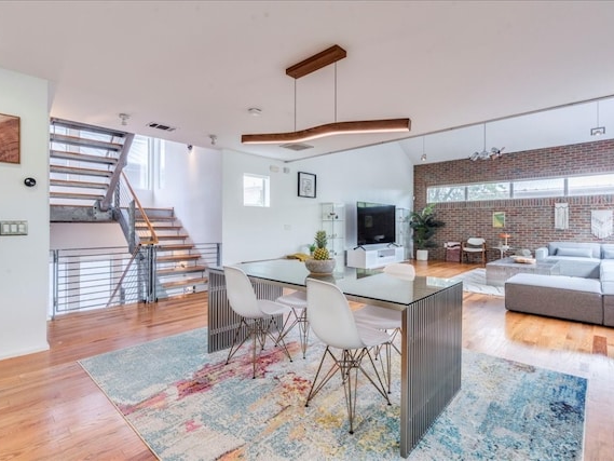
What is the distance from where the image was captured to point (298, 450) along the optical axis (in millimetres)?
1629

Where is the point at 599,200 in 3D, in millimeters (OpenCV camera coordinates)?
(6568, -676, 7113)

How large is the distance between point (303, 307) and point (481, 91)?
2.60m

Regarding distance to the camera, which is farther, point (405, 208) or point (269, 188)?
point (405, 208)

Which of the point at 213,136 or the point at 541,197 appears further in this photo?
the point at 541,197

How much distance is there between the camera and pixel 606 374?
2412mm

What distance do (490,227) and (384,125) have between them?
25.0 feet

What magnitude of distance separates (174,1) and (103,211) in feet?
16.3

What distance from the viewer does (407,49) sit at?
92.0 inches

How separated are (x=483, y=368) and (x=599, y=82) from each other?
2688mm

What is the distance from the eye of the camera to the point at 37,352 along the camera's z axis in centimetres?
289

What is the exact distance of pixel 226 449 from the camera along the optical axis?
1645mm

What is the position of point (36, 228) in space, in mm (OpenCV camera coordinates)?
(-2390, -18, 2910)

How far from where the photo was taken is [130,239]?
5394 millimetres

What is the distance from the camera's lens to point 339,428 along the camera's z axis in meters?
1.81

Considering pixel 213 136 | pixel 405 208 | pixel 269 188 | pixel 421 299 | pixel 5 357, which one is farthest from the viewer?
pixel 405 208

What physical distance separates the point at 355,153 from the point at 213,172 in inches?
147

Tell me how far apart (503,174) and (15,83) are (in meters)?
9.57

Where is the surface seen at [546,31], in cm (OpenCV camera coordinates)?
(158, -131, 209)

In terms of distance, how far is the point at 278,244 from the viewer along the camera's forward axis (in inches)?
248

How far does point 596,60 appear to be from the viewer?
244 centimetres

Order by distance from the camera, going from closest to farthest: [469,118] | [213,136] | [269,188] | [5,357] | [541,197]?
[5,357]
[469,118]
[213,136]
[269,188]
[541,197]

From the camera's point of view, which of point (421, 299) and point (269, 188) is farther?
point (269, 188)
